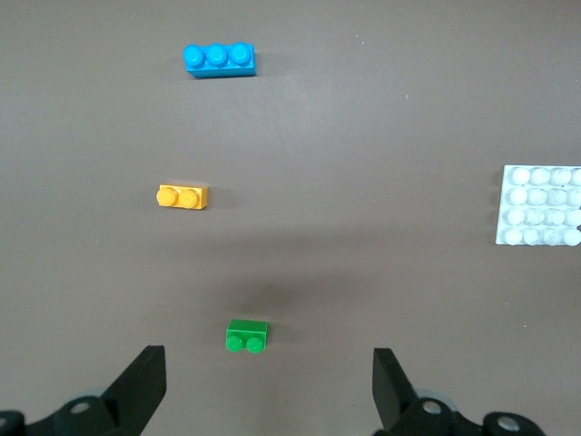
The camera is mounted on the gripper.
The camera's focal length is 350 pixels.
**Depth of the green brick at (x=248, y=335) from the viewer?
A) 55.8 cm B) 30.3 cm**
A

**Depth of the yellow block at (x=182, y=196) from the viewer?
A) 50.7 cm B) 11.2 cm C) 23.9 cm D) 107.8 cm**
A

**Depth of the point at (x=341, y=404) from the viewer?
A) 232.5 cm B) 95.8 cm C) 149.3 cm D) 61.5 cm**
D

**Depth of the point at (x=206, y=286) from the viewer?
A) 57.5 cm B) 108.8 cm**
A

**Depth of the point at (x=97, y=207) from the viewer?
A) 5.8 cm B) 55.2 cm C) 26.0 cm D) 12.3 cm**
B

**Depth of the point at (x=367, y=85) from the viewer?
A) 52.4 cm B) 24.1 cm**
A

